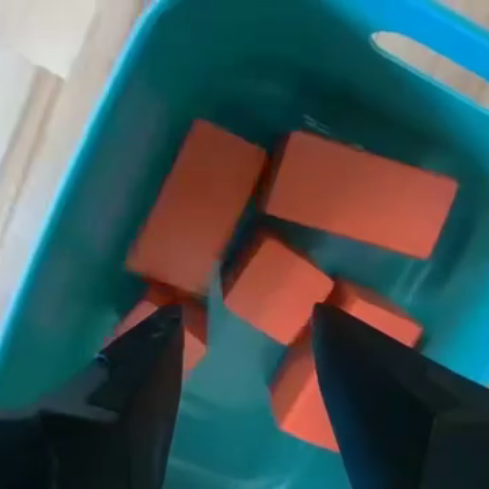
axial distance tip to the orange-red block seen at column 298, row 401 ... 44 mm
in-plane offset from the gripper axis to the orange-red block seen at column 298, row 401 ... right: 22 mm / down: 59 mm
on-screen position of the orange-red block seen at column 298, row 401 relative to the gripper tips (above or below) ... below
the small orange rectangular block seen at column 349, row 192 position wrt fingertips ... right: 35 mm / up: 23 mm / forward: 50 mm
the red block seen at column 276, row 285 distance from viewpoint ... 164 mm
